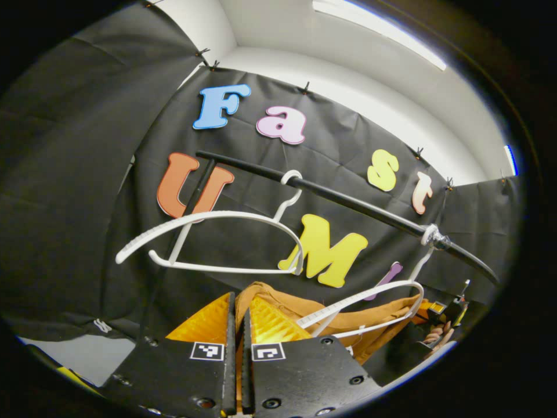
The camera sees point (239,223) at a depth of 65.7 centimeters.
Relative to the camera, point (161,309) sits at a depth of 58.5 centimeters.
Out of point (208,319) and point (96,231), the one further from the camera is point (96,231).
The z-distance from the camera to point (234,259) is 63.8 centimeters.
